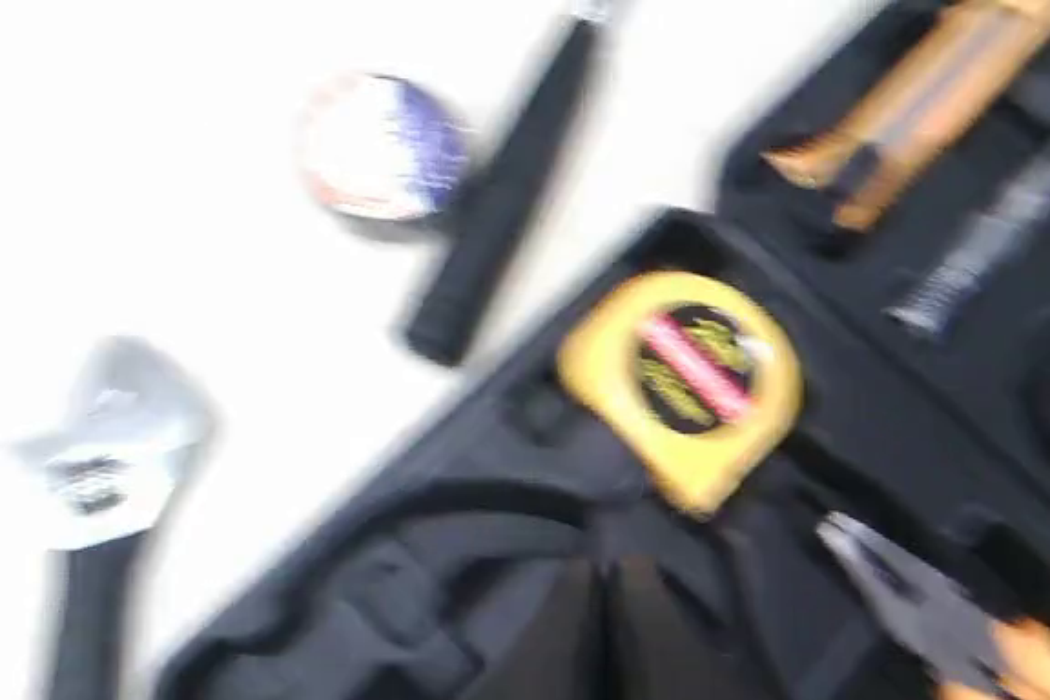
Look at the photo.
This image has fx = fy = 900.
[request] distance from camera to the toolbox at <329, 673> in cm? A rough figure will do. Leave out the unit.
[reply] 24
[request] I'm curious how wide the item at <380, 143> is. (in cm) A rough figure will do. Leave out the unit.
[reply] 6
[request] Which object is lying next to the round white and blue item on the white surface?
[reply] A long black tool handle is lying next to the round white and blue item.
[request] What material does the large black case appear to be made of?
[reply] The case appears to be made of moulded plastic.
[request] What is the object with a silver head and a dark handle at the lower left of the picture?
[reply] An adjustable wrench
